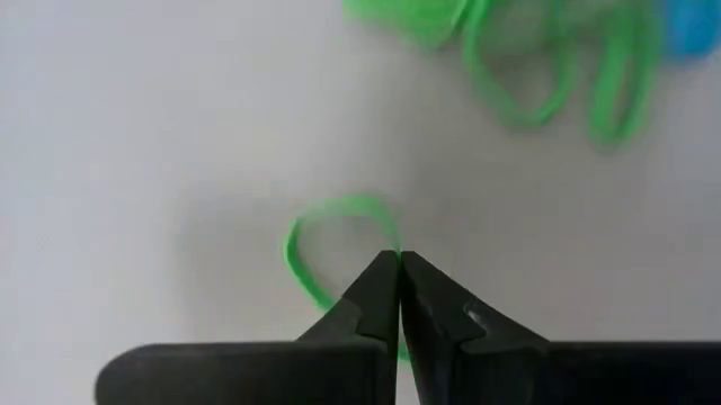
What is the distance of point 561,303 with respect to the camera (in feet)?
0.410

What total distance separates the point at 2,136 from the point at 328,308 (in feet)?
0.398

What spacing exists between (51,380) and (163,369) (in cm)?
14.4

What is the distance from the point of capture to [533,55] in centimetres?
11.0

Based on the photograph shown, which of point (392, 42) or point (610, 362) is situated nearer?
point (610, 362)

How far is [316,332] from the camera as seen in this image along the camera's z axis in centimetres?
6.2

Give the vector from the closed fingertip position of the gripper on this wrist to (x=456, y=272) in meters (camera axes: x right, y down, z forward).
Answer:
(0.021, 0.004, 0.014)

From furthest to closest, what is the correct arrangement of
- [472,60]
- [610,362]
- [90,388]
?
1. [90,388]
2. [472,60]
3. [610,362]

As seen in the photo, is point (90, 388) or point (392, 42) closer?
point (392, 42)

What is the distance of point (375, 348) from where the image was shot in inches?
1.40

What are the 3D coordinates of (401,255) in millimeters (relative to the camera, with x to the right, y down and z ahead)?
(11, 14, 102)

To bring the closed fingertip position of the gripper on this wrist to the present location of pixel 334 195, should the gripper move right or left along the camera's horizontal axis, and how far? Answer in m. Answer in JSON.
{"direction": "left", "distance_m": 0.020}

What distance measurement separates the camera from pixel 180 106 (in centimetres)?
11.6

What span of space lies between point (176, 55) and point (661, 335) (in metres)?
0.188

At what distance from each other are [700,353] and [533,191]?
0.089 m

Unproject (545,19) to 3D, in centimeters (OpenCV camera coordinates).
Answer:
(5.4, -5.5, 10.7)

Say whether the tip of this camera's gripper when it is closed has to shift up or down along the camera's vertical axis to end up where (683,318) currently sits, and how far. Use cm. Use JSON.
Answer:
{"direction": "down", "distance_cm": 2.0}

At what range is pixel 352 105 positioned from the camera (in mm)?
115

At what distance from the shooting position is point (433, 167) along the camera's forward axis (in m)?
0.118

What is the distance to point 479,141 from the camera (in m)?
0.116

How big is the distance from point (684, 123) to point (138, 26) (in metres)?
0.174

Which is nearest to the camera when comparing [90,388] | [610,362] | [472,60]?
[610,362]

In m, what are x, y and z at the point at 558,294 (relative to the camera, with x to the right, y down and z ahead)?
(0.067, 0.030, 0.124)

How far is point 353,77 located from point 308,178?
0.115 ft

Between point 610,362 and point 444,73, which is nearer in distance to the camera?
point 610,362

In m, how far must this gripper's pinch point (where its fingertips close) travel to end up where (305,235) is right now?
0.033

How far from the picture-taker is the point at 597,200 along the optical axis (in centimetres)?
11.9
